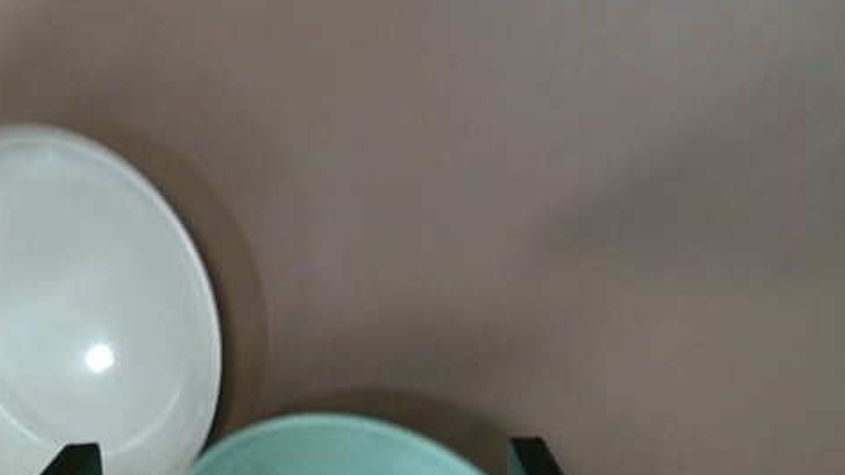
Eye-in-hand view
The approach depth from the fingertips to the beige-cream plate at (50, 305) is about 18.7 centimetres.
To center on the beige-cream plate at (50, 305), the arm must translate left.
